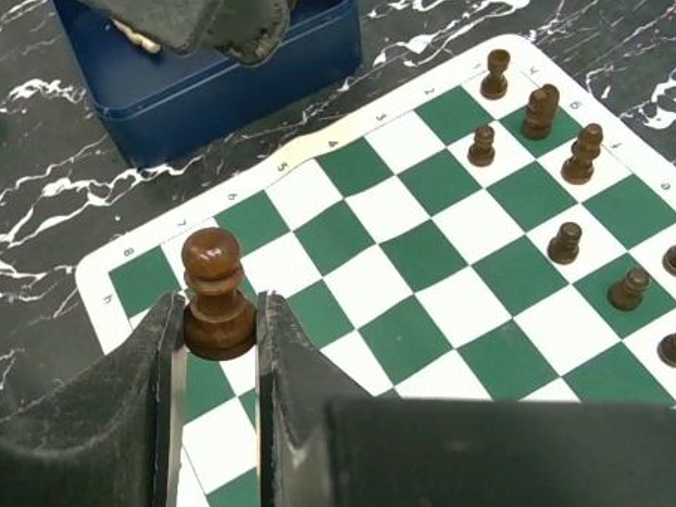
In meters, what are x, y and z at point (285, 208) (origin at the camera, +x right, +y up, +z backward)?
(-0.033, 0.028, -0.399)

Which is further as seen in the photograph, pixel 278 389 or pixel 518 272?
pixel 518 272

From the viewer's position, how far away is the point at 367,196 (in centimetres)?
39.8

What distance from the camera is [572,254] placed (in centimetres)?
36.2

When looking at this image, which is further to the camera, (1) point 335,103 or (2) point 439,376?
(1) point 335,103

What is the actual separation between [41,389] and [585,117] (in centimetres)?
36.4

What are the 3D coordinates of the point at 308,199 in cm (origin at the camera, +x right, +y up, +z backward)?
(-2.0, 3.4, -40.0)

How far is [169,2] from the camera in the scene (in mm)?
93

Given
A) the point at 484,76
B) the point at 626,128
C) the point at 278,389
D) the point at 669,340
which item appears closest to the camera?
the point at 278,389

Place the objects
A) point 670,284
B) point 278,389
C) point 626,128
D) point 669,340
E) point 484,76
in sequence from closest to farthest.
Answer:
point 278,389 < point 669,340 < point 670,284 < point 626,128 < point 484,76

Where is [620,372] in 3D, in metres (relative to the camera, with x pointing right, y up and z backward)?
(0.137, -0.058, -0.338)

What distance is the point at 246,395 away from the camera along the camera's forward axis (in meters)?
0.35

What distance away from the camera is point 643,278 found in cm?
33.3

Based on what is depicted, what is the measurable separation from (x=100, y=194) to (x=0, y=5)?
0.25 meters

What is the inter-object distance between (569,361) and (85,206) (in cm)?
30.4

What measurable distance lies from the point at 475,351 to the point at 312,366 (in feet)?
0.86

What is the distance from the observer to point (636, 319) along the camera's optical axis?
35.0cm

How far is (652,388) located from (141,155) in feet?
1.04

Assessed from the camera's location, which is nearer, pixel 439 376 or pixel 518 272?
pixel 439 376

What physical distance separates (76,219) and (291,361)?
1.164 feet

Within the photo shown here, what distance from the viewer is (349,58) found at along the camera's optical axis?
1.430 ft

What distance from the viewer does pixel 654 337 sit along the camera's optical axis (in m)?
0.34

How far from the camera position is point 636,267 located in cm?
33.6
